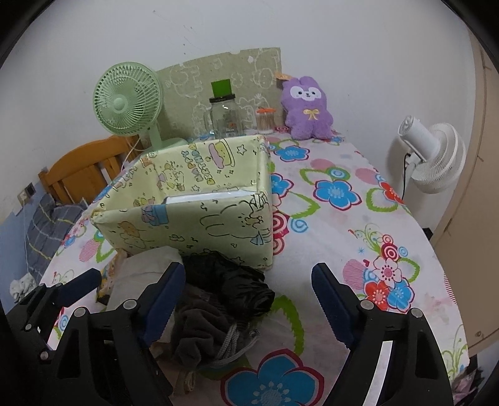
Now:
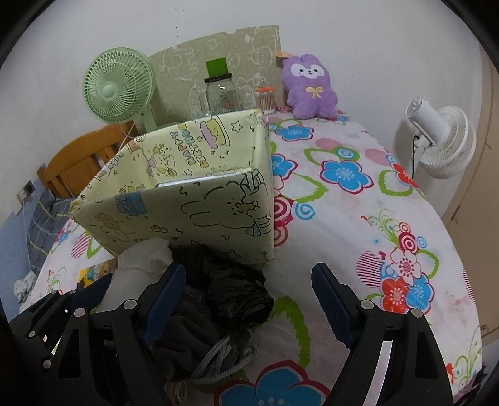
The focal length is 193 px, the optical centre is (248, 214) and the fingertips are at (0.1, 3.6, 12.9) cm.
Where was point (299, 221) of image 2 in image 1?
[294, 234]
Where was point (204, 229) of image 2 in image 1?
[216, 238]
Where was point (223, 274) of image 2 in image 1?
[233, 274]
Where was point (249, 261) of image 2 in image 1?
[252, 266]
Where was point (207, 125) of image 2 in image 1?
[215, 147]
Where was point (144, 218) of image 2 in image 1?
[165, 228]
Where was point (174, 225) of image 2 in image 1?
[190, 235]
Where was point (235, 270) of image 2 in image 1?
[242, 271]
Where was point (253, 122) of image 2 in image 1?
[256, 146]
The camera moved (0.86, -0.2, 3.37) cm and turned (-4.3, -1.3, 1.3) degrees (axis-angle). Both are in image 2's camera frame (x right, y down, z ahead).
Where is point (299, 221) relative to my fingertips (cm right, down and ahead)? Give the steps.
Same point in image 1: (294, 234)
Lens distortion: small
Without the rotation = (294, 234) rotated by (4.3, 1.3, -1.3) degrees = (299, 218)
Shift in y = 218 - 221 = -3 px, too small to triangulate
Depth ≈ 20.5 cm
Right of the camera ≈ 5.6 cm
Down from the camera ≈ 0.8 cm
Offset = (right, down, depth) - fingertips = (5.6, 0.8, 20.5) - (0.1, 3.6, 12.9) = (5.5, -2.8, 7.6) cm
If I closed now, would that point be between the fingertips? no
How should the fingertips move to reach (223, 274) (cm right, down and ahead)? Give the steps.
Same point in image 1: (233, 274)
Lens distortion: small
Without the rotation = (233, 274) rotated by (4.3, 1.3, -1.3) degrees = (239, 259)
Shift in x = 239 - 223 = 16 px
Pixels from centre = 239 - 248 = -9 px
Depth = (focal length · move right - pixels from centre · move ahead) / shift = (193 · 0.86 - (-9) · 3.37) / 16 = (165.98 - (-30.33)) / 16 = 196.31 / 16 = 12.3 cm
Right of the camera ≈ -1.6 cm
Down from the camera ≈ 4.0 cm
Offset = (right, down, depth) - fingertips = (-1.6, 4.0, 12.3) - (0.1, 3.6, 12.9) = (-1.7, 0.4, -0.6) cm
If I closed now, would that point be between the fingertips? yes
